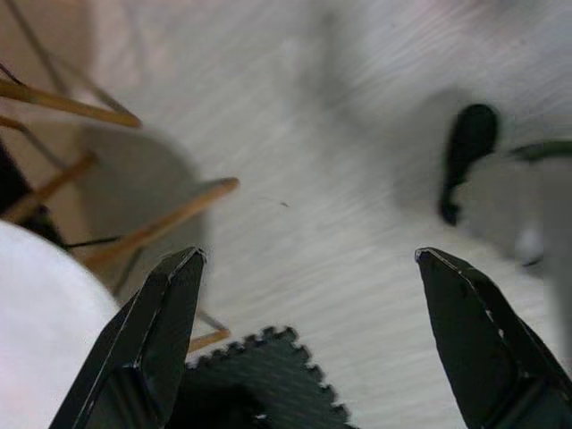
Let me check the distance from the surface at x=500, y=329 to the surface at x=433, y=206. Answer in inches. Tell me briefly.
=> Straight line: 22.7 inches.
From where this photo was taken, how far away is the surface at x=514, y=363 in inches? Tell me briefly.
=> Roughly 2.7 inches.
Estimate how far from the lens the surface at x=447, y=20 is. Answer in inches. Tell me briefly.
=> 22.0 inches.
